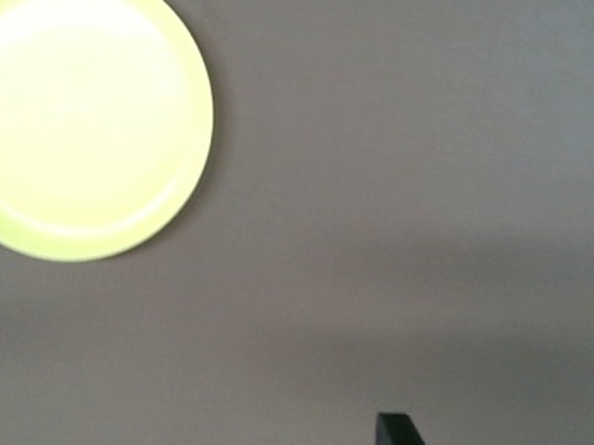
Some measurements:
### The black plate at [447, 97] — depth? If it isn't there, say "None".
None

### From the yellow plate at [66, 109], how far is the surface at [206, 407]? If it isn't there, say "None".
0.217 meters

